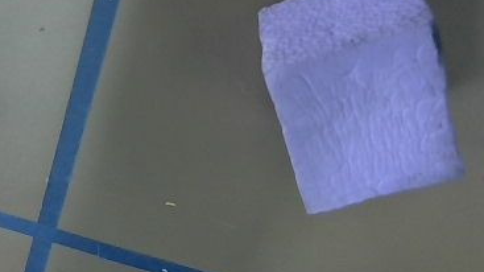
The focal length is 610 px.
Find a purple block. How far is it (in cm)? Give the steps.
Position in the image: (352, 66)
Edges: (277, 109), (441, 67)
Size in pixels = sqrt((441 - 277)**2 + (109 - 67)**2) = 169 px
Real size ~ 5.3 cm
Distance = focal length * real size / size in pixels = 610 * 5.3 / 169 = 19.1 cm
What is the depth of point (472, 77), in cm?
25.6
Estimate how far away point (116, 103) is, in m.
0.270
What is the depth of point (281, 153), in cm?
27.9
